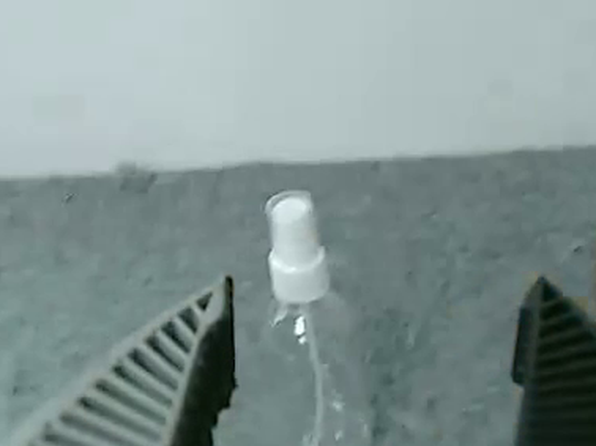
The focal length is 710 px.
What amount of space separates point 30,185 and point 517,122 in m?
0.382

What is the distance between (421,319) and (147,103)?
0.946 feet

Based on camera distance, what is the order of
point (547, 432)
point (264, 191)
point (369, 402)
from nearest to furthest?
point (547, 432)
point (369, 402)
point (264, 191)

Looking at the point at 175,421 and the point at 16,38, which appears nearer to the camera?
the point at 175,421

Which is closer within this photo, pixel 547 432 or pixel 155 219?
pixel 547 432

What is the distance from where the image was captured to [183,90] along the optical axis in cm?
55.4

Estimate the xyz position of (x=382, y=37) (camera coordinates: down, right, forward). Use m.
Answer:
(-0.133, 0.060, 0.502)

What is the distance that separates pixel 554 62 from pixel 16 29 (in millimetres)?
408

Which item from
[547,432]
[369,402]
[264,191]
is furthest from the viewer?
[264,191]

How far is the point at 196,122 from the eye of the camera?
0.569m

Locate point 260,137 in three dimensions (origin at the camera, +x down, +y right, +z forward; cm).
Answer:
(-6.8, -3.0, 56.4)

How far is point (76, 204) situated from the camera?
538mm

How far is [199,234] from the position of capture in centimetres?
49.2

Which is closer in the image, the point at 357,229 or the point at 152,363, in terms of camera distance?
the point at 152,363

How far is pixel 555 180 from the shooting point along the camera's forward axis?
505mm

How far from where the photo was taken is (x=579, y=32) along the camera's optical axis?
1.585 ft

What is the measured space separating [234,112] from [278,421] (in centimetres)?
27.2

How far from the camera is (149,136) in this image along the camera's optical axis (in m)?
0.586

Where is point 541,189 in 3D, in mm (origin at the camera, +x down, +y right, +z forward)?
(-23, 171, 498)

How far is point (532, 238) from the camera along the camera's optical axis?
459 millimetres

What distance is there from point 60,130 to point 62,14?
0.336 ft

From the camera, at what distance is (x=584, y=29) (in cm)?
48.2

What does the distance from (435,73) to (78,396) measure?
0.457 m
